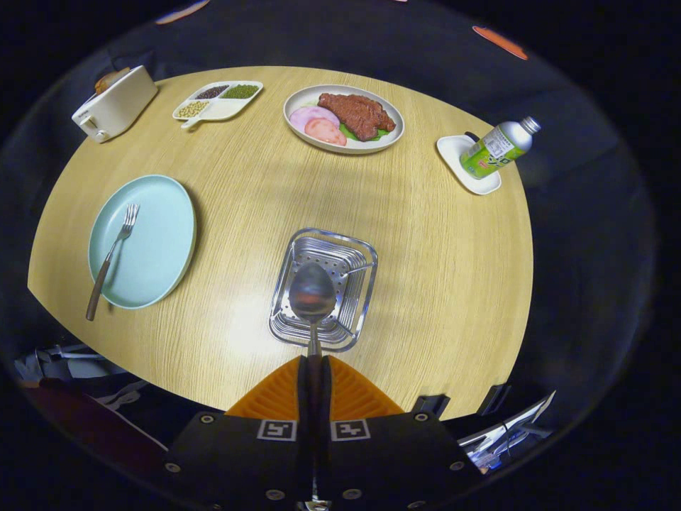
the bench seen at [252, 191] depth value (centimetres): 28.1
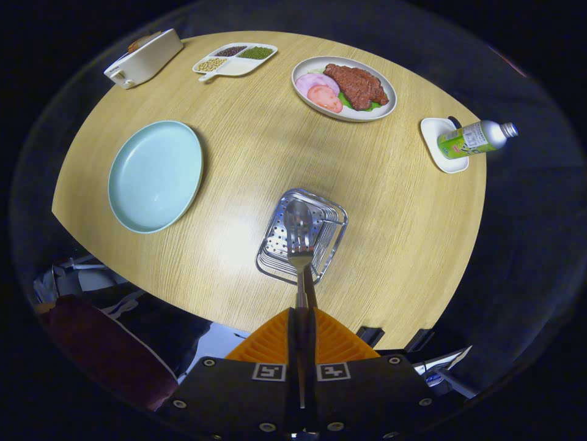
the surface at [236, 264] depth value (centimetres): 28.9
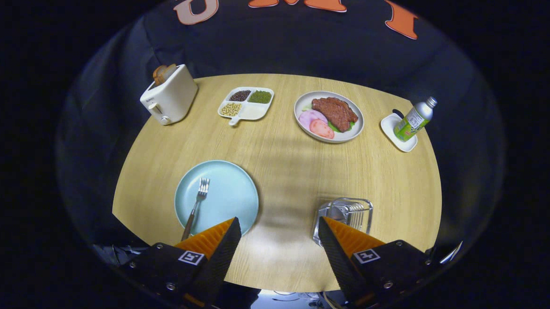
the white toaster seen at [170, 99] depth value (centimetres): 35.9
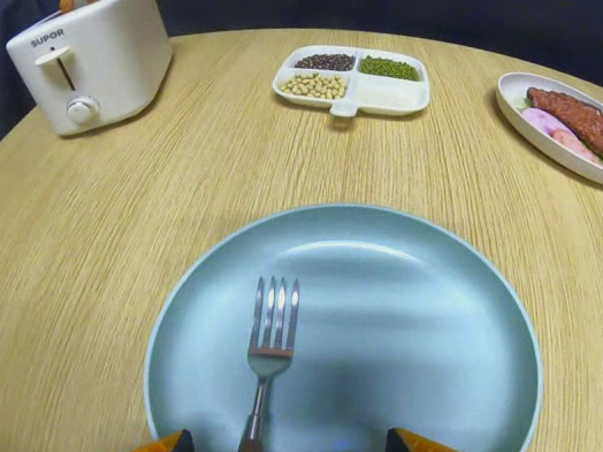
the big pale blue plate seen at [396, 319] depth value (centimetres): 19.8
